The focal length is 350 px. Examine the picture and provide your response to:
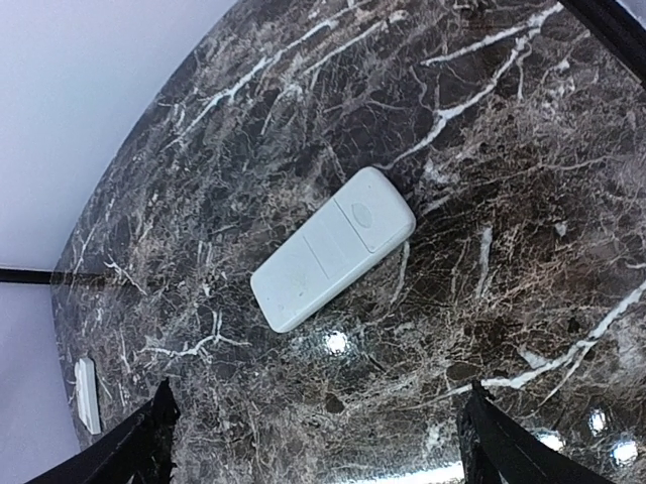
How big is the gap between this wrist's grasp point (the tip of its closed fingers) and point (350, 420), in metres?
0.16

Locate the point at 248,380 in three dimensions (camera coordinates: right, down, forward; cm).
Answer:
(-5.7, 12.2, 28.7)

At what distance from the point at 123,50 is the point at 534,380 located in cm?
57.8

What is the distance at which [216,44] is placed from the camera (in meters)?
0.37

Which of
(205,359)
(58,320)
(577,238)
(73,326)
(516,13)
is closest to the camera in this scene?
(577,238)

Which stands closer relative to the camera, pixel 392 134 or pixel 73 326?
pixel 392 134

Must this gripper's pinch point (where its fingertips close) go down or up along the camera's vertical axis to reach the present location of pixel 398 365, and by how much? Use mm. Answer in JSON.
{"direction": "down", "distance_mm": 28}

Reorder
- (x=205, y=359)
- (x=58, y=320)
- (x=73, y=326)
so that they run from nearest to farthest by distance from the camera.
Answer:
1. (x=205, y=359)
2. (x=73, y=326)
3. (x=58, y=320)

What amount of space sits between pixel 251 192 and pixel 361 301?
0.14 meters

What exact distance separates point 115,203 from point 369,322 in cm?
45.9

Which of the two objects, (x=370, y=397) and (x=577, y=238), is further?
(x=370, y=397)

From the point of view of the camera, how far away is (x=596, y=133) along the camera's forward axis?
0.15m

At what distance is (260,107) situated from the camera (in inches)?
12.18

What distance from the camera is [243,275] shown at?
301 mm

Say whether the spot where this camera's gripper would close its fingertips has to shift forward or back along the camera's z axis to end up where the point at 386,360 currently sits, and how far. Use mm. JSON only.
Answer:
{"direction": "forward", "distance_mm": 123}

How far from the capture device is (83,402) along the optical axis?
0.51 m

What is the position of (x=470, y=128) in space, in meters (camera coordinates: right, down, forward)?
(0.100, -0.073, 0.197)

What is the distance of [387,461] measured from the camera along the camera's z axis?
206 mm

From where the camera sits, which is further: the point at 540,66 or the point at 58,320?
the point at 58,320

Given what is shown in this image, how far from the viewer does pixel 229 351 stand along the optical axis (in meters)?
0.30

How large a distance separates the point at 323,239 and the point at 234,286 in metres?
0.11

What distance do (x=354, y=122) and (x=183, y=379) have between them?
0.32 meters

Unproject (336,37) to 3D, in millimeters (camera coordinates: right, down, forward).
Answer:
(20, -179, 266)

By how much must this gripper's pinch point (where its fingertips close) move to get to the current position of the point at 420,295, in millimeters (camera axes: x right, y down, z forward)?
(67, -19, 115)

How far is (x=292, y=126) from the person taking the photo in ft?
0.93

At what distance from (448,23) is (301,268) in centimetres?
21.3

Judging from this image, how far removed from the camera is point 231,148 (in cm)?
32.8
